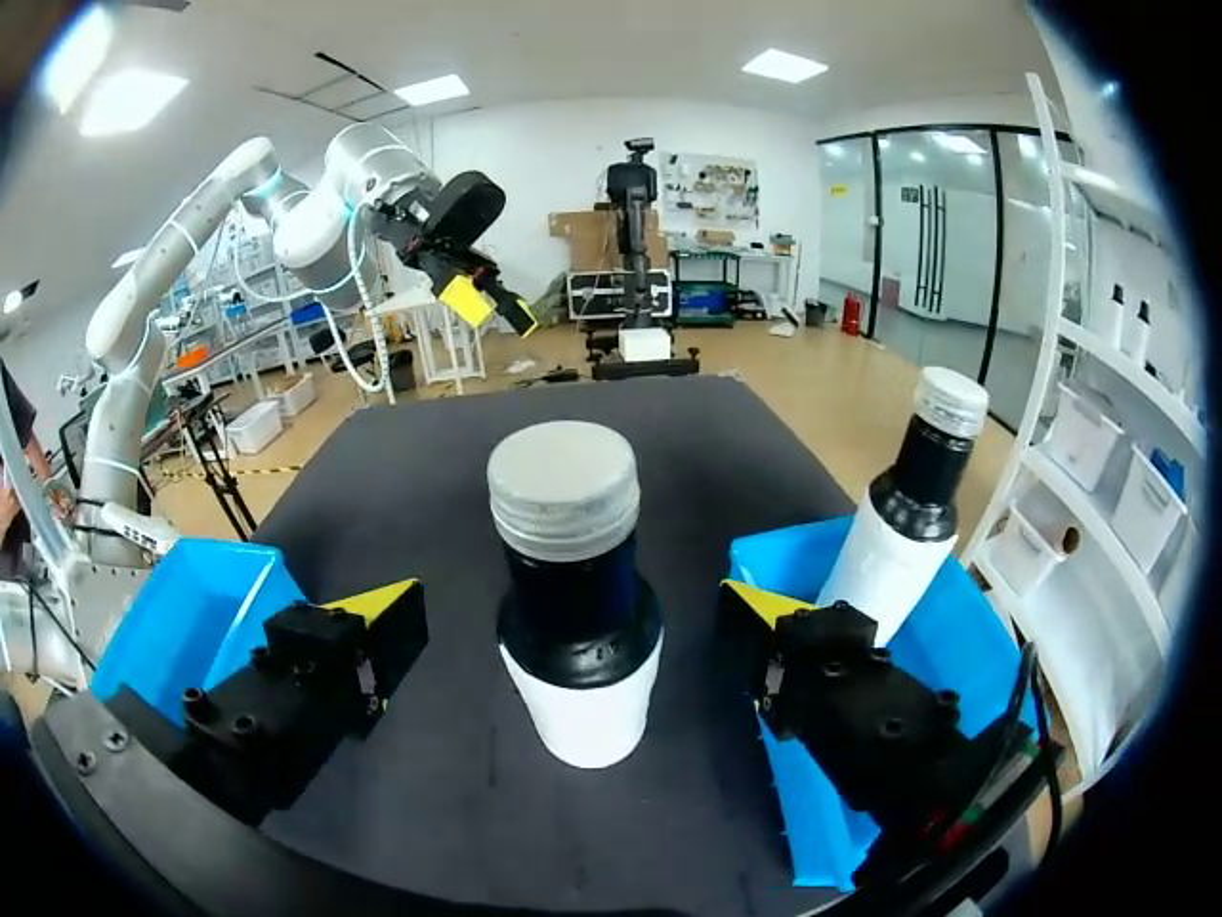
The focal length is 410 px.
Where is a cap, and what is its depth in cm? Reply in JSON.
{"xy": [562, 476], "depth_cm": 9.9}
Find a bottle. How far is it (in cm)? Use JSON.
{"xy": [905, 524], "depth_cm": 14.7}
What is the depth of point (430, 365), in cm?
276.5
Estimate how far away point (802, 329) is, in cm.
354.5
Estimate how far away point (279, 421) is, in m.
2.286
